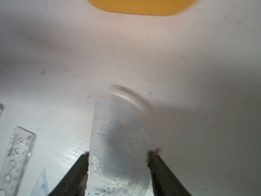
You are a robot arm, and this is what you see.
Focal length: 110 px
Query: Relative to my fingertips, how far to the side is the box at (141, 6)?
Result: Right by 2.4 centimetres.
